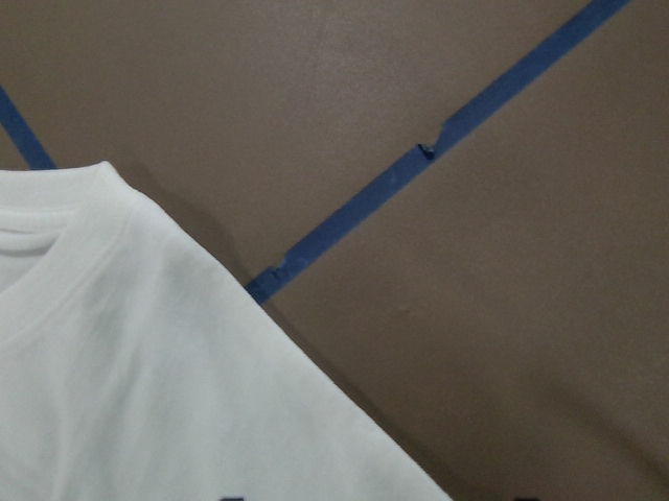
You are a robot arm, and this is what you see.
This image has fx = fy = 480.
(1) the depth at pixel (120, 301) (millimetres)? Answer in a sentence.
Solution: I'd say 193 mm.
(2) How far is pixel (90, 337) from where the picture was taken (millimetres)? Tell me briefly.
Solution: 193 mm.
(3) Quick one: depth of pixel (113, 111) (millimetres)? Tell me briefly.
Solution: Estimated at 215 mm.
